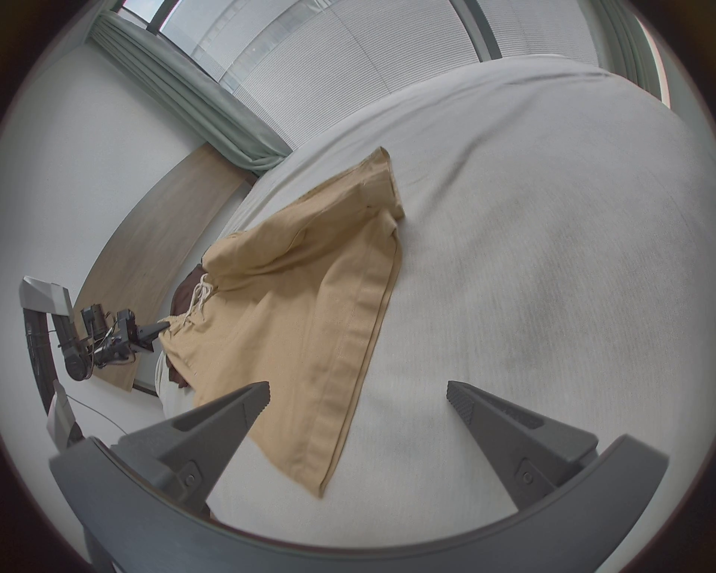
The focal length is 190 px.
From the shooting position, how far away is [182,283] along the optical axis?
479 mm

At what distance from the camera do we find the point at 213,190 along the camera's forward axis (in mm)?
922

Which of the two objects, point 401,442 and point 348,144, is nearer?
point 401,442

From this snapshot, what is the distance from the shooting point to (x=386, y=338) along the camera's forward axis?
13.1 cm

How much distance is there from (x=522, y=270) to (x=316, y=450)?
0.184 meters

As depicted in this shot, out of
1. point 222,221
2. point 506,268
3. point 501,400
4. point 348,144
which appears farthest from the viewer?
point 222,221

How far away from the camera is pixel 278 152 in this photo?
1047 mm

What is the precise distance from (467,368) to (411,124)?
423 mm

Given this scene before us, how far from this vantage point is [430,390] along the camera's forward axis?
0.322ft

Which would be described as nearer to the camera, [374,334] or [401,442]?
[401,442]

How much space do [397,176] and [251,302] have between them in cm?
25.9

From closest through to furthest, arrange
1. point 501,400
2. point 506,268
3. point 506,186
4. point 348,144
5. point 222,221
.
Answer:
1. point 501,400
2. point 506,268
3. point 506,186
4. point 348,144
5. point 222,221

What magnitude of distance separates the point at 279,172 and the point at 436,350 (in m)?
1.003

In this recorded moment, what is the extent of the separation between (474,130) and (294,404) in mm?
371

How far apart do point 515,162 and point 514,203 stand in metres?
0.062

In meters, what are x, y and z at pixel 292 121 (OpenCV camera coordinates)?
(-0.414, -1.056, 0.963)

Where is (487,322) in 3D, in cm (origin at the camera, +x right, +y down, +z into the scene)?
(7.5, 2.1, 9.8)

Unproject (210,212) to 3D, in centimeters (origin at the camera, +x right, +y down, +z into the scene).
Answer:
(-84.9, -42.5, 90.1)

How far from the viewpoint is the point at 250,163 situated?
1.019m

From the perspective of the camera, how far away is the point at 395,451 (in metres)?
0.089

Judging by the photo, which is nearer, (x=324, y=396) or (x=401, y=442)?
(x=401, y=442)

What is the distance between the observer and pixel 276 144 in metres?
1.017

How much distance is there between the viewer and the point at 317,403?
13.1cm
